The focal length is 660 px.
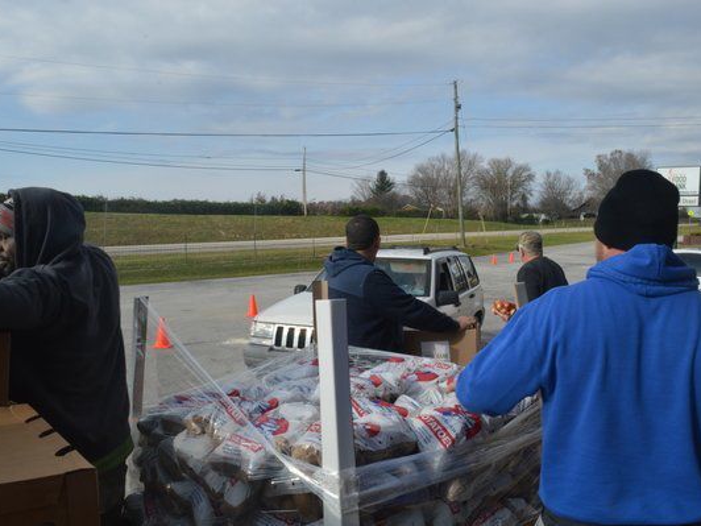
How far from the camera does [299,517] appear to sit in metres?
2.39

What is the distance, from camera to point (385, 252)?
8.91 m

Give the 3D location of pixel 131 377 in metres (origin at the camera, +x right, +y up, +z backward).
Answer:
(-1.17, -0.61, -3.53)

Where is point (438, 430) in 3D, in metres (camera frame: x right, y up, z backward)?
(0.34, -0.64, -2.51)

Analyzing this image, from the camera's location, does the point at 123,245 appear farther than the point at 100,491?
Yes

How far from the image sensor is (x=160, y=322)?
3146 millimetres

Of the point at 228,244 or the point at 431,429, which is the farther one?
the point at 228,244

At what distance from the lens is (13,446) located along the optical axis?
1935 mm

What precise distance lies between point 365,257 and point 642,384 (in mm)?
2605

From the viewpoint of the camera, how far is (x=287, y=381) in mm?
3171

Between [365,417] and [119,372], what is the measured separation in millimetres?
973

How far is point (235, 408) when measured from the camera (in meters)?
2.58

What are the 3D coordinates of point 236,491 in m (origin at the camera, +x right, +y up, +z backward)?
(-0.41, -0.83, -2.40)

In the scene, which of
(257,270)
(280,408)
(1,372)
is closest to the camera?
(1,372)

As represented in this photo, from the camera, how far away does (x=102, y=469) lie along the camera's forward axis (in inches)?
96.2

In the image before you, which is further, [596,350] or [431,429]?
[431,429]

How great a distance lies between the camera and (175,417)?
2790 mm

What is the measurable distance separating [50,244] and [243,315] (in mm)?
12156

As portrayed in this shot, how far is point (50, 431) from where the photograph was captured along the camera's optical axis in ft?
6.75

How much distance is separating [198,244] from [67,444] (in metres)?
33.5

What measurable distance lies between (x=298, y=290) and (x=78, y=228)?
6.52m

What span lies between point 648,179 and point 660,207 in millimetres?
91

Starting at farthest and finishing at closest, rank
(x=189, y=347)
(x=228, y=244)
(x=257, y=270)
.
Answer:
(x=228, y=244), (x=257, y=270), (x=189, y=347)
